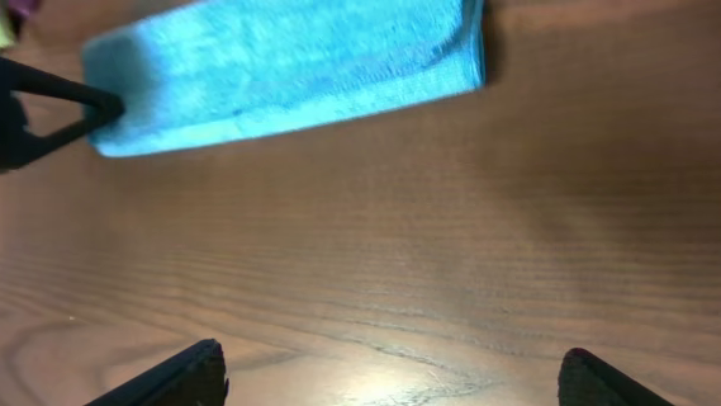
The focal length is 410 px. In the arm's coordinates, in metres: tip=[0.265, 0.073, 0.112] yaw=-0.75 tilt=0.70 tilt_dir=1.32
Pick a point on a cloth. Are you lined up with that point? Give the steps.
Cloth: pixel (229, 70)
Going straight down, the gripper lands at: (480, 335)
Error right in the image ≈ -0.156 m
Error up in the image ≈ 0.165 m
Image right, in the arm's axes = (cos(yaw), sin(yaw)) = (cos(-0.75), sin(-0.75)) = (0.732, -0.682)
Image up, in the arm's axes = (-sin(yaw), cos(yaw)) = (0.682, 0.732)
Move = error right · image right + error up · image up = -0.156 · (0.732, -0.682) + 0.165 · (0.682, 0.732) = (-0.002, 0.227) m
Target = tip + move = (0.265, 0.073) + (-0.002, 0.227) = (0.263, 0.300) m
Distance to move = √((-0.002)² + 0.227²) = 0.227 m
Lined up (within 0.02 m)? 0.227 ≥ 0.02, so no
